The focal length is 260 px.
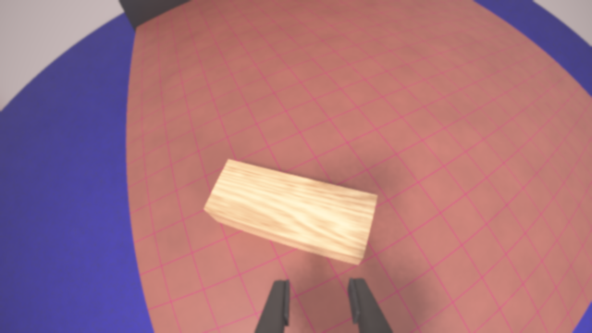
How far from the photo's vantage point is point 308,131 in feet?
0.952

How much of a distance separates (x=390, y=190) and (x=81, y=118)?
2374 millimetres

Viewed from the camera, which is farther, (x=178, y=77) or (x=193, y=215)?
(x=178, y=77)

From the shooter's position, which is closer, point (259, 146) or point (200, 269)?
point (200, 269)

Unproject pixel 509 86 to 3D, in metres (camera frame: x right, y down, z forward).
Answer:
(0.333, -0.125, 0.297)

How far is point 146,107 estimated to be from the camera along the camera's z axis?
0.358 meters

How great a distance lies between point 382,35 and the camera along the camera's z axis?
1.247 feet

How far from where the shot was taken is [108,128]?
4.890ft

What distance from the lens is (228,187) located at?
0.228 m

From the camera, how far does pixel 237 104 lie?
0.328 meters

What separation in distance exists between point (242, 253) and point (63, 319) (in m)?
1.533

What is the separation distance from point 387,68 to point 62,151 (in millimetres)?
2282

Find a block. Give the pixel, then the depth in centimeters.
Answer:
(293, 210), 21.0 centimeters

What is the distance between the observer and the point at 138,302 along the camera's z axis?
0.883 metres

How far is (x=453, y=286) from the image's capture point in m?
0.185

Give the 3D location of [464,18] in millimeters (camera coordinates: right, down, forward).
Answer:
(356, -311, 407)

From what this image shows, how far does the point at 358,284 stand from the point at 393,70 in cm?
30.8

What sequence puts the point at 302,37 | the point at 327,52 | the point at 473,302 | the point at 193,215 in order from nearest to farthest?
the point at 473,302
the point at 193,215
the point at 327,52
the point at 302,37
